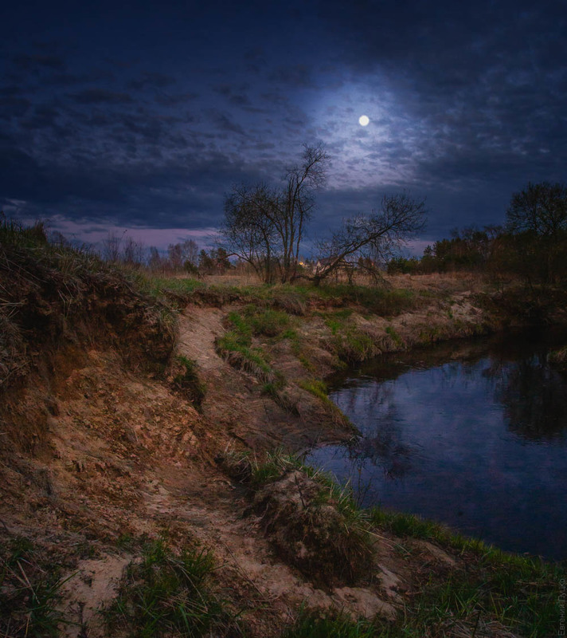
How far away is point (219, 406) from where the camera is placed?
7035mm

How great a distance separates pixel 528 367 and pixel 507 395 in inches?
160

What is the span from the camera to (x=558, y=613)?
3162 mm

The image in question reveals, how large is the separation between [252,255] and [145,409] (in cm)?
1538

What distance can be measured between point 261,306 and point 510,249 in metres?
18.9

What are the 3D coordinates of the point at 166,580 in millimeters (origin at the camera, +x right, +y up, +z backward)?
(-728, -1632, -2473)

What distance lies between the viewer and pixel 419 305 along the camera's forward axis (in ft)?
67.3

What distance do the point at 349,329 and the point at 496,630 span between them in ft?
43.0

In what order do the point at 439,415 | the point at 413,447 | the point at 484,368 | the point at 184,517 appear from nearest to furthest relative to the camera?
1. the point at 184,517
2. the point at 413,447
3. the point at 439,415
4. the point at 484,368

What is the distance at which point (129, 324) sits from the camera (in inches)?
227

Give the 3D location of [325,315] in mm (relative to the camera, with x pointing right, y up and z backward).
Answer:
(1753, 150, -16625)

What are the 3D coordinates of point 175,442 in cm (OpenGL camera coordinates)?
(-144, -164, -529)

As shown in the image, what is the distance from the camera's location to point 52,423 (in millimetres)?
3912

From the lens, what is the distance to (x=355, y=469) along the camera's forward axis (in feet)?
22.0

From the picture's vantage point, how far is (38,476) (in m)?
3.10

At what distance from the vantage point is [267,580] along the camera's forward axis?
3049 mm

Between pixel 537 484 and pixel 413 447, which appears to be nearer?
pixel 537 484

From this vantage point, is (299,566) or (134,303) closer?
(299,566)

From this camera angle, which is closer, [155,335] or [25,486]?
[25,486]

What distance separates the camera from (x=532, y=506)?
5734mm

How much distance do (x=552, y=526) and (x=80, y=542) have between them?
18.9ft

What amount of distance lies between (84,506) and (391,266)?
28.8 metres

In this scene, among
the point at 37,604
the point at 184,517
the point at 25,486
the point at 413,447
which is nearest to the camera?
the point at 37,604
